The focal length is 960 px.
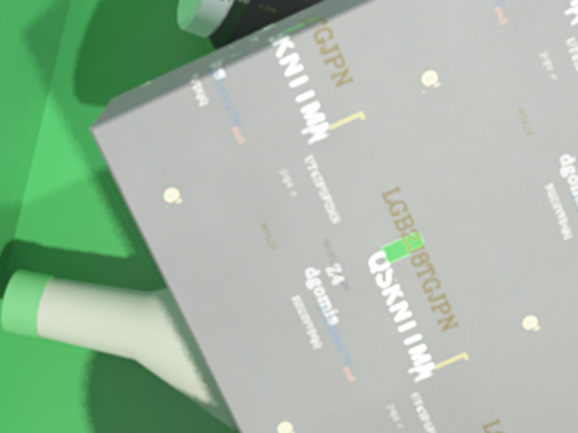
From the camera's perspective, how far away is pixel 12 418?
49.1 cm

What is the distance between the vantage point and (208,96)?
0.278 metres

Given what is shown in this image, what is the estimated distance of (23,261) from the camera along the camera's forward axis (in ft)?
1.652

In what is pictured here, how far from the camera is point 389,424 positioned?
1.012 feet

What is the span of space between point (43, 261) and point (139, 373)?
78 millimetres

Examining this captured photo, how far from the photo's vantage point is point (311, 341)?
300 mm

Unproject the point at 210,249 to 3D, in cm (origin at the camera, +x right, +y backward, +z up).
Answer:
(-2.4, -29.0, -1.0)

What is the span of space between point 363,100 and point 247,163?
39 millimetres

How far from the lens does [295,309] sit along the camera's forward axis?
0.297 meters

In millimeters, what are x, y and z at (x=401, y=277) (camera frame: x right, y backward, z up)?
(34, -296, -18)

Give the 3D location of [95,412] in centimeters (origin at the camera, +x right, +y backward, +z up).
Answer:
(-9.9, -49.1, -10.0)

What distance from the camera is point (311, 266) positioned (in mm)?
293

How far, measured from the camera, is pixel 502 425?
1.022 feet

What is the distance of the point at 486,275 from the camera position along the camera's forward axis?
11.75 inches
